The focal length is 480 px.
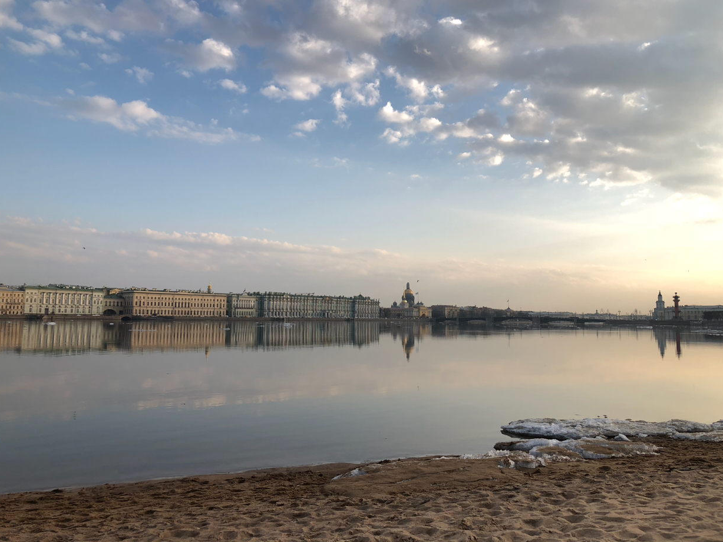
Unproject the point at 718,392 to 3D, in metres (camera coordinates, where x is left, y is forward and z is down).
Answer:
(-17.56, 23.69, 6.01)

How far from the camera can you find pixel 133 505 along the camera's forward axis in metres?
8.11

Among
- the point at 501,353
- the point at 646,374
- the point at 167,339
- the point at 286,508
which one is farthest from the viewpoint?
the point at 167,339

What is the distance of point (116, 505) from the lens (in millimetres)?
8144

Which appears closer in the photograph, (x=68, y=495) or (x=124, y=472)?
(x=68, y=495)

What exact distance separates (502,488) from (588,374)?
24477 millimetres

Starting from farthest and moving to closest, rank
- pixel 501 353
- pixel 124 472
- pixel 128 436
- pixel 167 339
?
pixel 167 339 → pixel 501 353 → pixel 128 436 → pixel 124 472

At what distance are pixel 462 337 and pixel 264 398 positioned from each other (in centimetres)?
5908

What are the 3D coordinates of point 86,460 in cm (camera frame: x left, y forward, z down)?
(645, 1133, 447)

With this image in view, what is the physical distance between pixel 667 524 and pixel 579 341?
6991 centimetres

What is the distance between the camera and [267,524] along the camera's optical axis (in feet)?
22.4

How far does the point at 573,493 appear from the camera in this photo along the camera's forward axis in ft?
25.7

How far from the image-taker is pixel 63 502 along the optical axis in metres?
8.36

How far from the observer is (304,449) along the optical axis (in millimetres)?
12591

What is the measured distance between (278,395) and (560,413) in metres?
11.1

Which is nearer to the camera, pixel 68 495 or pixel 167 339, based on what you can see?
pixel 68 495

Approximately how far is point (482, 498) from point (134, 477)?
729cm

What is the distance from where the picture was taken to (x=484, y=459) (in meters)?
10.9

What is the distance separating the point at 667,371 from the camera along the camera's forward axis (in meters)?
32.0

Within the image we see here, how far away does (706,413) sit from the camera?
61.2 feet

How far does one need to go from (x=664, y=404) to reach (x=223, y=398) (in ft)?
60.2

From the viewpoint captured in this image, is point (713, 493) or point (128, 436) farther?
point (128, 436)

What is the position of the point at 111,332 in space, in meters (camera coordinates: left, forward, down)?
(36.07, 69.75, 8.97)
